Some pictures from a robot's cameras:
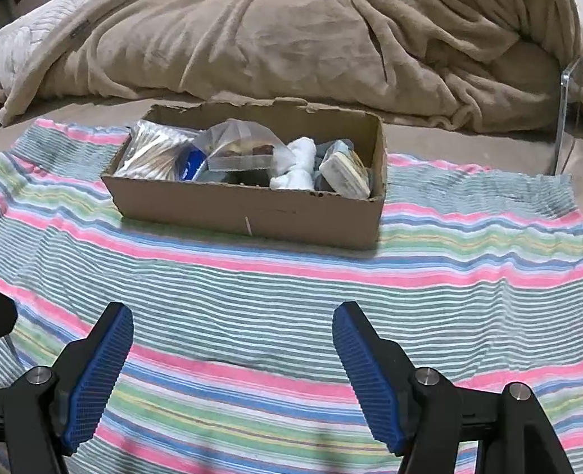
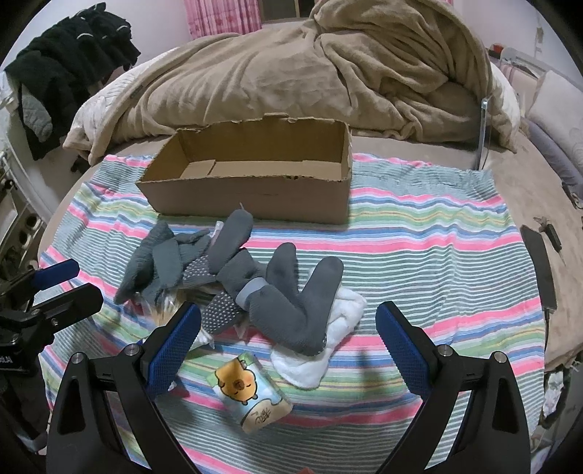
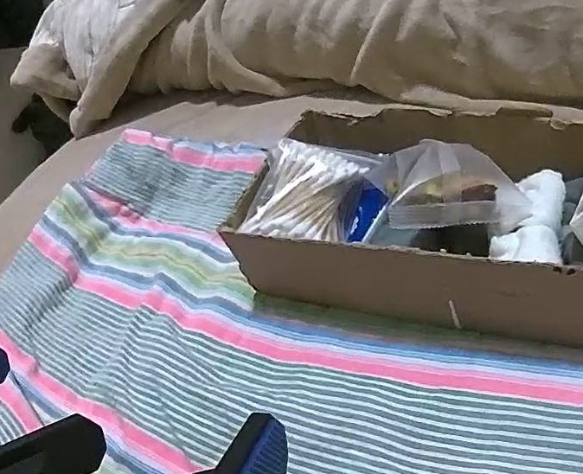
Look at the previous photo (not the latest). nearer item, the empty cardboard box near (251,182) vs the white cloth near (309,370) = the white cloth
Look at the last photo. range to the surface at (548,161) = 12.1 inches
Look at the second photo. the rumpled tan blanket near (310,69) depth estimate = 14.1 inches
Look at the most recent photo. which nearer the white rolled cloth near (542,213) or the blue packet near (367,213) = the white rolled cloth
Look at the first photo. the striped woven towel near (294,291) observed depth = 10.7 inches
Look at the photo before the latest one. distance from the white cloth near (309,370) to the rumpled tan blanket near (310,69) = 19.3 inches
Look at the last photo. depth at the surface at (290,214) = 12.5 inches
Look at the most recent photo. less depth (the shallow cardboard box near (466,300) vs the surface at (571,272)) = the surface at (571,272)
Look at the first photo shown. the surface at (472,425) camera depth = 2.8 inches
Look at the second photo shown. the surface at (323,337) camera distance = 5.4 inches
